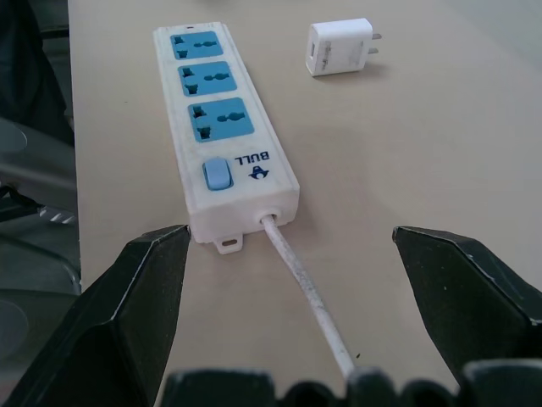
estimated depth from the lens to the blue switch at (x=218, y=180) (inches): 6
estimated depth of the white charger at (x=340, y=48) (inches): 9
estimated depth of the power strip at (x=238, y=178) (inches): 6
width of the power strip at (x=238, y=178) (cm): 5
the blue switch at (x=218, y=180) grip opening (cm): 1
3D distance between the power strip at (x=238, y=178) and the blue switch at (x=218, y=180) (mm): 9
